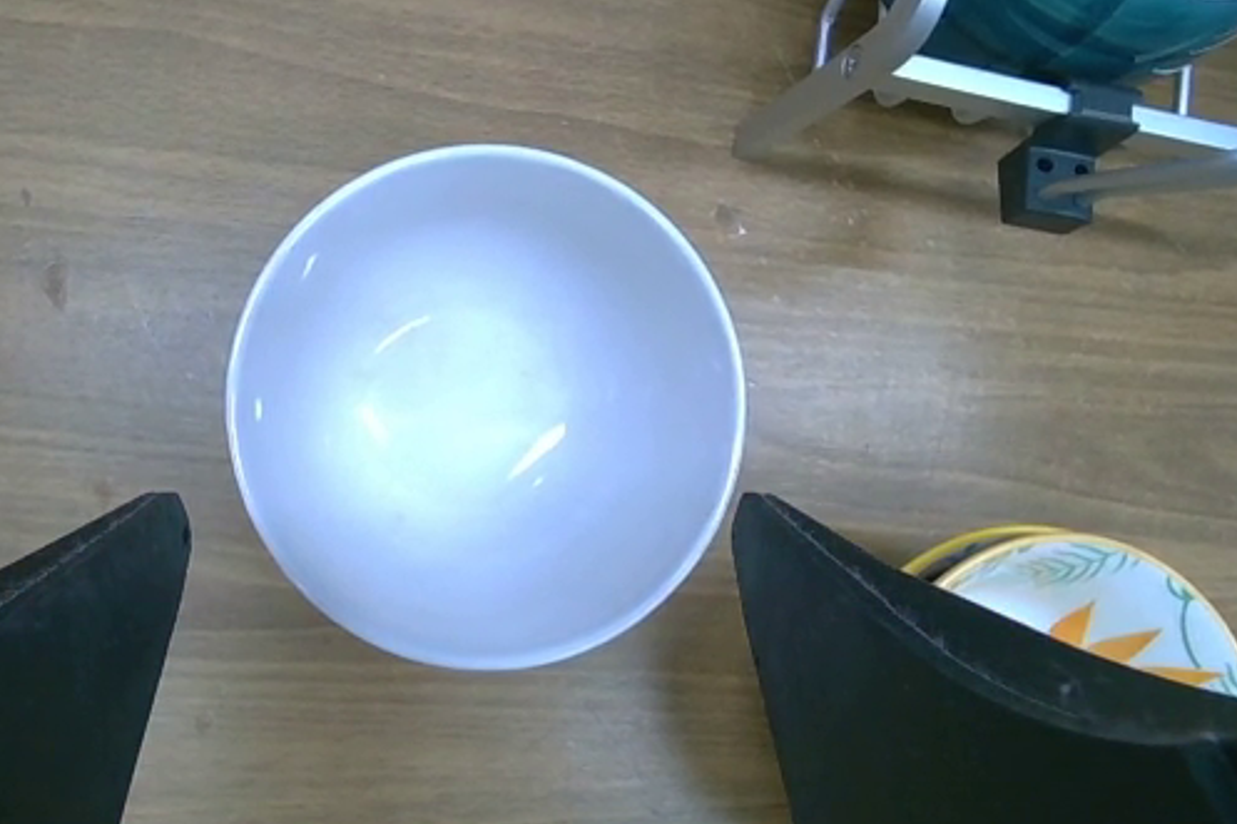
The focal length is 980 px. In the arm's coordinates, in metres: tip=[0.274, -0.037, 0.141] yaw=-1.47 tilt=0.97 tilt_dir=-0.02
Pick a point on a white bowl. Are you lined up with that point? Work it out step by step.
White bowl: at (484, 404)
Spot straight below the gripper: (404, 503)
Gap right in the image ≈ 0.022 m
Gap up in the image ≈ 0.026 m
Image right, in the arm's axes = (cos(yaw), sin(yaw)) = (cos(-1.47), sin(-1.47)) = (0.101, -0.995)
Image up, in the arm's axes = (-sin(yaw), cos(yaw)) = (0.995, 0.101)
Move = gap right × image right + gap up × image up = 0.022 × (0.101, -0.995) + 0.026 × (0.995, 0.101) = (0.028, -0.019) m
New position = tip + move = (0.274, -0.037) + (0.028, -0.019) = (0.302, -0.056) m
Distance to move = √(0.028² + (-0.019)²) = 0.034 m
Lined up (within 0.02 m)? 0.034 ≥ 0.02, so no
